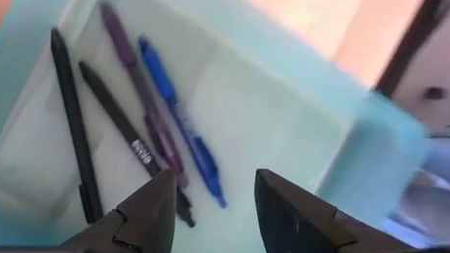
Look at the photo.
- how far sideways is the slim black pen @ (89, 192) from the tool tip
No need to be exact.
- 8 cm left
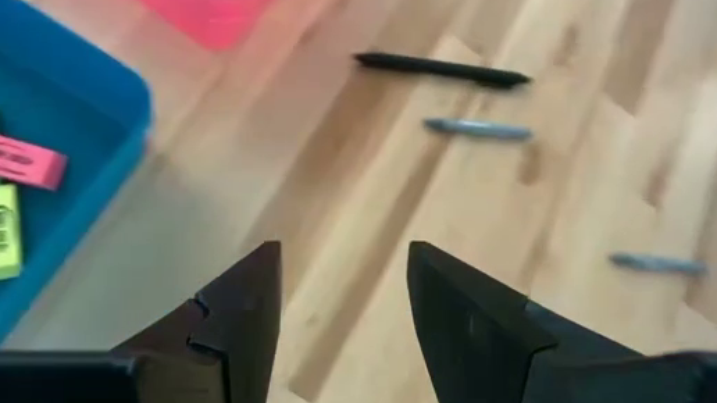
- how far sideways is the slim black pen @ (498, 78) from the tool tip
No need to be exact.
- 13 cm right
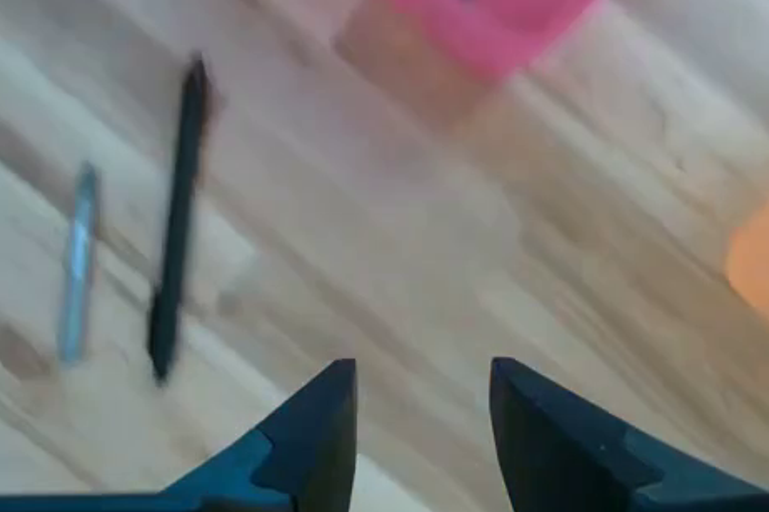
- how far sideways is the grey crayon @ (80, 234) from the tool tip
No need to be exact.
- 15 cm left
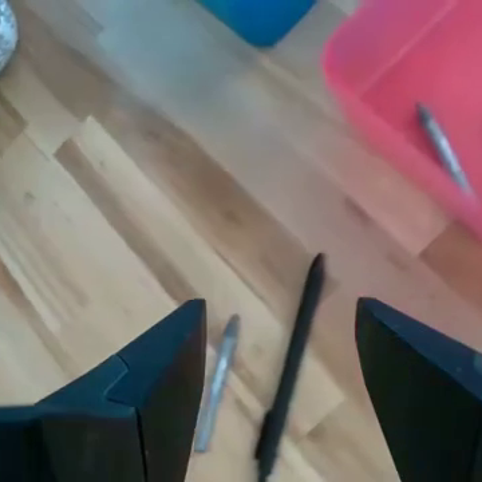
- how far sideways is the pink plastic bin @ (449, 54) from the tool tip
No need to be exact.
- 12 cm right
